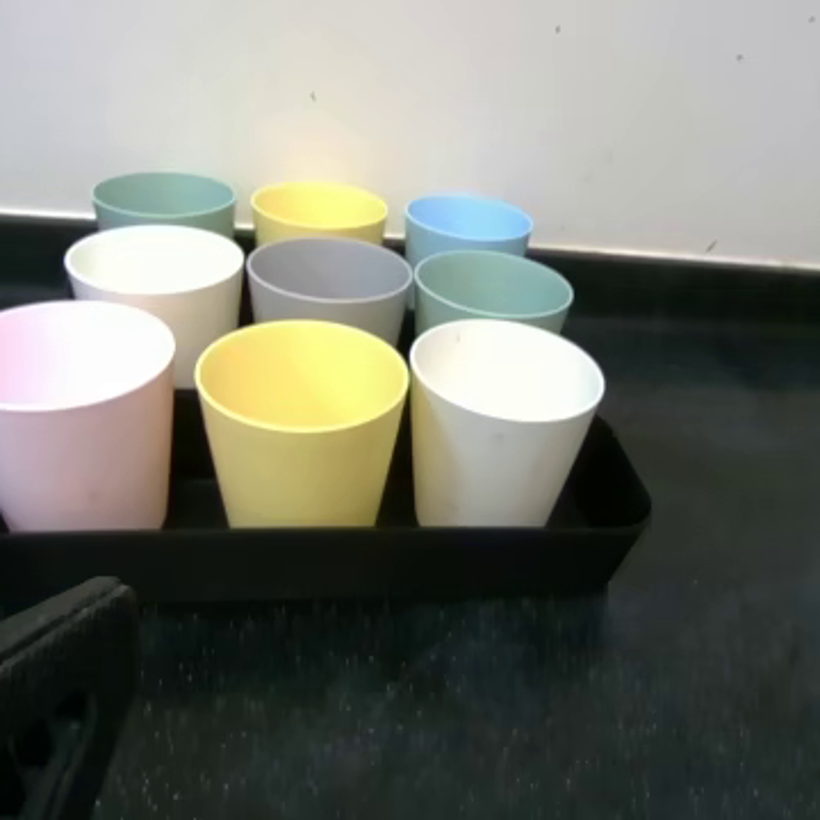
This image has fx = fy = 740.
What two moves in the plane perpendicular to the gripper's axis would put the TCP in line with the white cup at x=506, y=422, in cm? Right: 0.9 cm, then down: 4.1 cm
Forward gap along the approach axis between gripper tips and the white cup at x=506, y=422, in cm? 15.3 cm
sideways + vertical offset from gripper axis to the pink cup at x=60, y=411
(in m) Left: 0.128 m, then down: 0.026 m
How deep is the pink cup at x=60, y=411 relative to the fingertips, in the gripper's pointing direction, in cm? 12.3 cm
